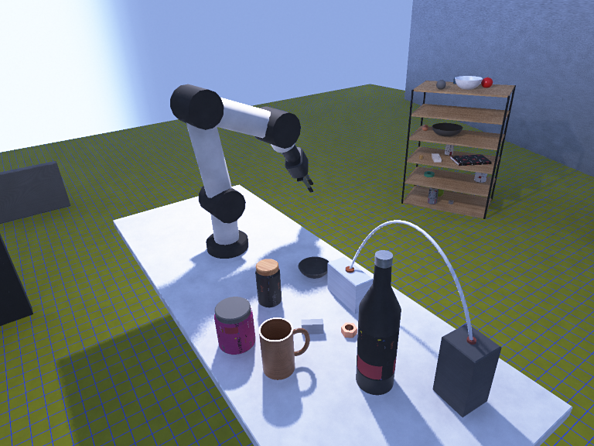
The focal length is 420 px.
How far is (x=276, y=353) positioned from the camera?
32.46 inches

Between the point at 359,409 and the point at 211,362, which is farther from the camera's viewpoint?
the point at 211,362

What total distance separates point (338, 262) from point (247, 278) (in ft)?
0.884

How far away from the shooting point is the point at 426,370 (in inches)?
34.18

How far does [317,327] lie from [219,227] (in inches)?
17.98

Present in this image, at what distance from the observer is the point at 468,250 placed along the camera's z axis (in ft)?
7.884

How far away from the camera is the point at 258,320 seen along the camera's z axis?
1019 mm

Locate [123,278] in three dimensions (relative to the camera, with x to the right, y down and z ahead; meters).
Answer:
(-0.948, 0.302, 2.281)

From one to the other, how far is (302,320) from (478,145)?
6.765 ft

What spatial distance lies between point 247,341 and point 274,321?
93mm

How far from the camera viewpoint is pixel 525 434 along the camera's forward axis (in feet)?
2.416

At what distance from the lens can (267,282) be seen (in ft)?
3.334

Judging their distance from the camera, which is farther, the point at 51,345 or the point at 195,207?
the point at 51,345

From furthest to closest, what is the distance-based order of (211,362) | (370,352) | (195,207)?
(195,207)
(211,362)
(370,352)

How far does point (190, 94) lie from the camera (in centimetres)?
102.8

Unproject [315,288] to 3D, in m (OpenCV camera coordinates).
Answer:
(0.049, 0.176, 1.124)

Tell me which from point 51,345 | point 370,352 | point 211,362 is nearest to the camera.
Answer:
point 370,352

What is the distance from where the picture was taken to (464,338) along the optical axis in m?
0.749

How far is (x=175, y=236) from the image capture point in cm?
139.8

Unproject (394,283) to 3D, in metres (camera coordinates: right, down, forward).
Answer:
(0.498, 0.312, 2.154)

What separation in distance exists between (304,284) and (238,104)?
1.683 ft

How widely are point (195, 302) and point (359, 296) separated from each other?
1.390 feet

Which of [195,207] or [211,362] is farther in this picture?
[195,207]
